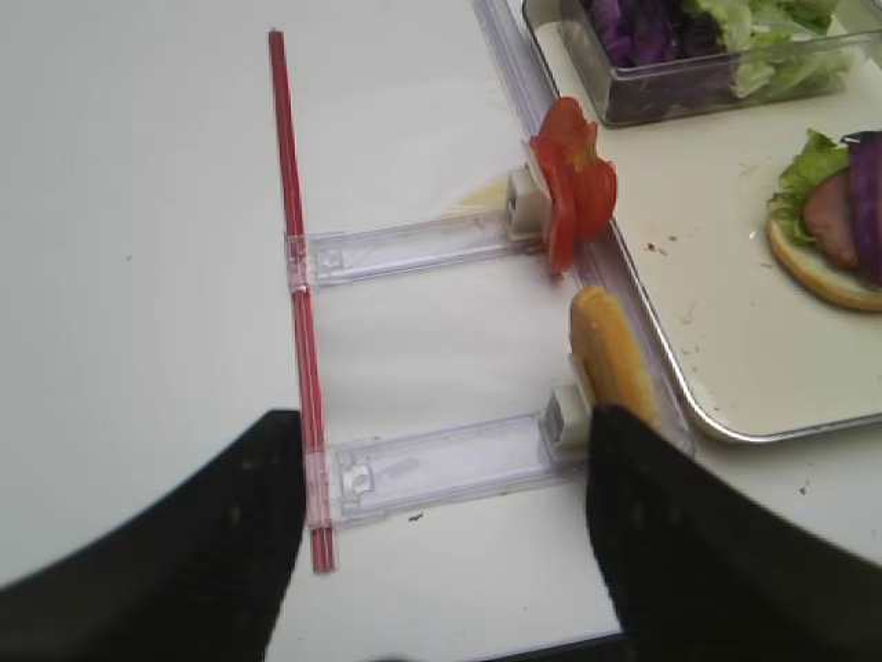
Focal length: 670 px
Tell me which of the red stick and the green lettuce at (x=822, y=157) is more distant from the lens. The green lettuce.
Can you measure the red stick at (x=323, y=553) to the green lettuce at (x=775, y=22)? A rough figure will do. Approx. 46 cm.
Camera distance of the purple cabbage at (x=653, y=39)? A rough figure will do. Approx. 46 cm.
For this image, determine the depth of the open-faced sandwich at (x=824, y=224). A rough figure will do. Approx. 38 cm.
